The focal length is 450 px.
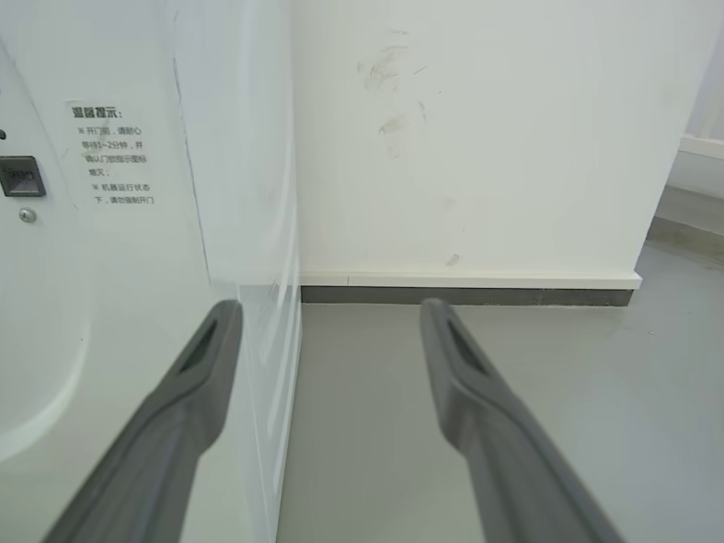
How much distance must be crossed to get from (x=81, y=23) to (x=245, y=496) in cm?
33.8

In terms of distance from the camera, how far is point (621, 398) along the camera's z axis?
2.554 feet

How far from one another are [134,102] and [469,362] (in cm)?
18.7

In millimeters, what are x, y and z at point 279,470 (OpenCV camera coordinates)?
(-105, 252, 559)

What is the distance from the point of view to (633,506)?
23.85 inches

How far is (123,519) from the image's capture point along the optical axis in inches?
2.33

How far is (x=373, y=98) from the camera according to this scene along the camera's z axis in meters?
0.792

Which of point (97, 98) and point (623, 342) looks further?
point (623, 342)

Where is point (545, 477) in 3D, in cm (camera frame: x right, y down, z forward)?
(2.8, 3.1, 6.9)

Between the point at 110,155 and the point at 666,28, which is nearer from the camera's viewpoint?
the point at 110,155

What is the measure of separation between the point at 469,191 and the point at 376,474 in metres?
0.525

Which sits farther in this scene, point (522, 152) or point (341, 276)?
point (341, 276)

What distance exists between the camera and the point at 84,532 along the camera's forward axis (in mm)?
56

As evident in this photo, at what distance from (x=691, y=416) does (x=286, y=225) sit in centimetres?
70.8

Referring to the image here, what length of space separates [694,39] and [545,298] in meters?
0.503

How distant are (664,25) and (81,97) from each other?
0.868 meters

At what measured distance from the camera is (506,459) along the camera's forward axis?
0.074 m

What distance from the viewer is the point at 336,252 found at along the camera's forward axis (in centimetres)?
93.6

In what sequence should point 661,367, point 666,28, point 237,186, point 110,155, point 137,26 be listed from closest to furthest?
point 137,26 < point 110,155 < point 237,186 < point 666,28 < point 661,367

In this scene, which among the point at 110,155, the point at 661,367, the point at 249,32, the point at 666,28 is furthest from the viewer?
the point at 661,367

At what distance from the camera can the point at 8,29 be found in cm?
17.9

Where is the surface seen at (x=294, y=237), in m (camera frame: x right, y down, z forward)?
(-0.109, -0.055, 0.732)

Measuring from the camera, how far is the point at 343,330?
911 millimetres
